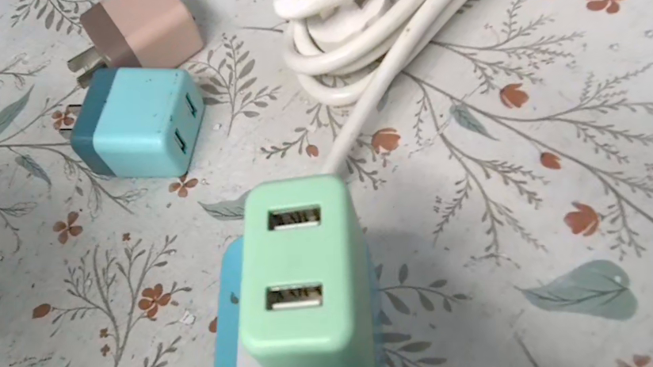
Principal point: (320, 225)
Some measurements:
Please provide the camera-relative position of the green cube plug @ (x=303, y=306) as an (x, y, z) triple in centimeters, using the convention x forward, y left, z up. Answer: (11.5, -0.1, -1.7)
